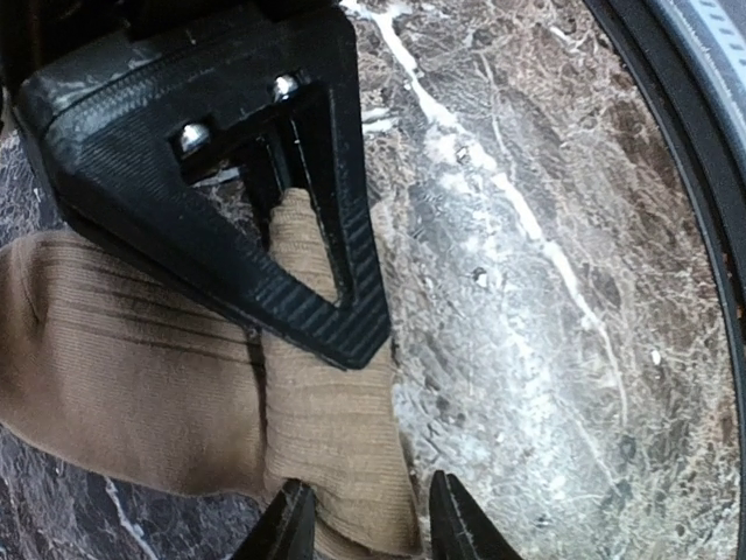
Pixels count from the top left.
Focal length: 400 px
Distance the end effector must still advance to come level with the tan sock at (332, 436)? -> 6 millimeters or so.
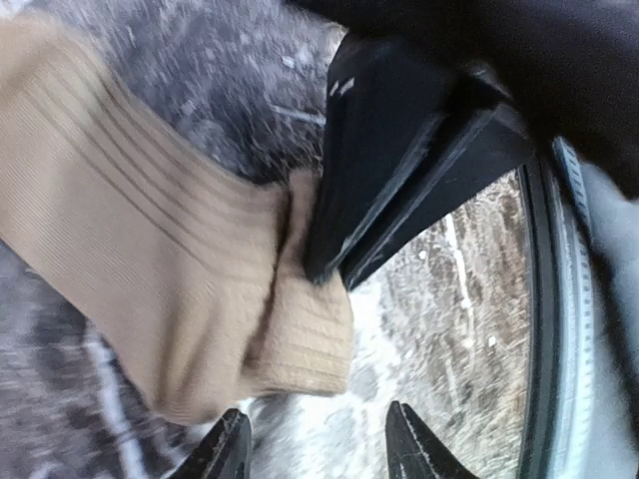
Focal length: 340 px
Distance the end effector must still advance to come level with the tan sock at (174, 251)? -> 37 millimeters or so.
